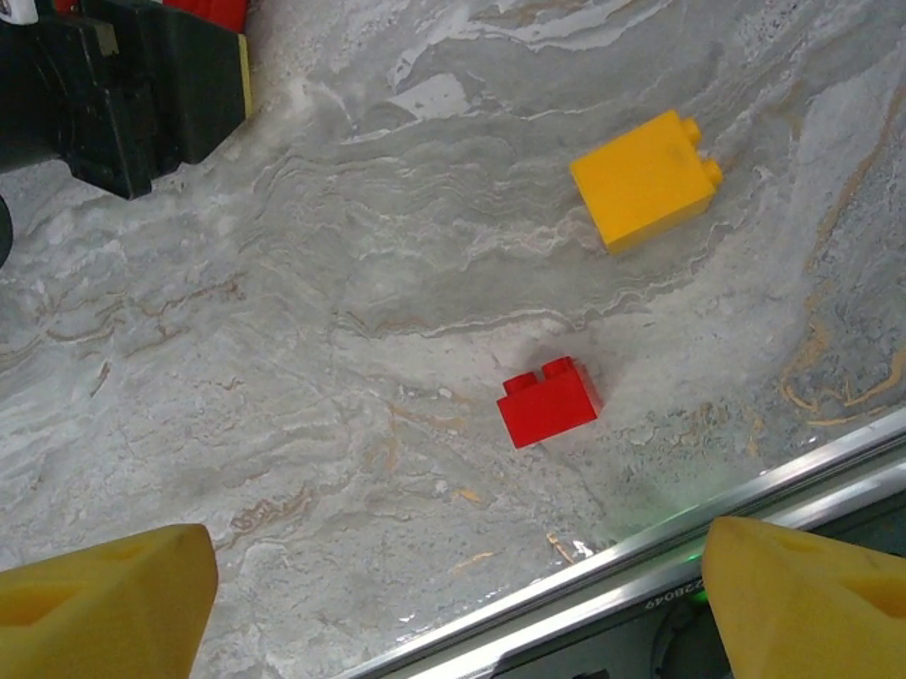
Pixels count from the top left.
> Which of the gripper's sides, left or right, faces the metal rail @ (x=637, y=567) from the wrist camera's view?
right
> If you guide a person facing the camera toward the metal rail @ (x=637, y=567) by clock directions, with 12 straight ahead, is it closer to 9 o'clock or 3 o'clock?
9 o'clock
> If the gripper moves left in the camera's view, relative to the orange-yellow lego @ (x=647, y=178) is it heading toward it or away from it?
away from it
